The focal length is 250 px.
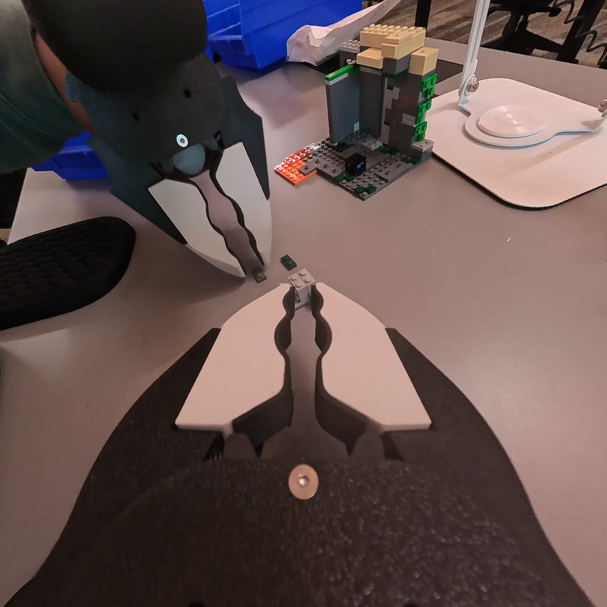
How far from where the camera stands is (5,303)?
24.4cm

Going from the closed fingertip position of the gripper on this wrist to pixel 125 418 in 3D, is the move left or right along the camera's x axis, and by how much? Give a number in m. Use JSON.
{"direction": "left", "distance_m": 0.045}

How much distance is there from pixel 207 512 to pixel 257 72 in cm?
71.5

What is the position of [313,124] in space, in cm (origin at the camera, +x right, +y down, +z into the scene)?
(1.4, -26.0, 36.9)

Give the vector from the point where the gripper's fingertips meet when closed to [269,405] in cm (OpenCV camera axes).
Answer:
(-0.9, 3.6, -7.6)

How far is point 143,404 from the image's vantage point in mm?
68

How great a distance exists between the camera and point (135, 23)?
0.068 m

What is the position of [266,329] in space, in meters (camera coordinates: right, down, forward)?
(-0.014, 0.010, 0.094)

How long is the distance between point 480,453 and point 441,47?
0.627 metres

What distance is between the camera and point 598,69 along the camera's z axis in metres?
0.311

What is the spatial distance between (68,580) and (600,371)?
9.16 inches

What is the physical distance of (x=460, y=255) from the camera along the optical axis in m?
0.205

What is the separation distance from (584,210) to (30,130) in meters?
0.431

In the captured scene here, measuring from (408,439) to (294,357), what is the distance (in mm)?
128

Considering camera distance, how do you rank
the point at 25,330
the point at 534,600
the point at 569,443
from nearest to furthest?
the point at 534,600
the point at 569,443
the point at 25,330

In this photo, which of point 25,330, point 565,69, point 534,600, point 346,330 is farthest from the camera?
point 565,69

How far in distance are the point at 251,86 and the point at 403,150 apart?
39.5 centimetres

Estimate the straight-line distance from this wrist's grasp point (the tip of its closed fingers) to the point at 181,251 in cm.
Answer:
18.6

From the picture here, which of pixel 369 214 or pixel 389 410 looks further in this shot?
pixel 369 214

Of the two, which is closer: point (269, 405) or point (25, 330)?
point (269, 405)

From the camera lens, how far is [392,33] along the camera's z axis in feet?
0.740

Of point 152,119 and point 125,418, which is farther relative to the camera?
point 152,119

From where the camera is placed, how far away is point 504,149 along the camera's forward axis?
10.15 inches

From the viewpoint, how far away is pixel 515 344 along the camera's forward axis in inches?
6.38

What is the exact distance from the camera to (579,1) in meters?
1.842

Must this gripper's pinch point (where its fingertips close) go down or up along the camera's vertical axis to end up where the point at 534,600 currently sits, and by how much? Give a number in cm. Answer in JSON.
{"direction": "down", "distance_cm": 5.2}

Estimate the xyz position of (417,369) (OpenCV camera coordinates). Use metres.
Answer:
(0.035, 0.020, 0.079)
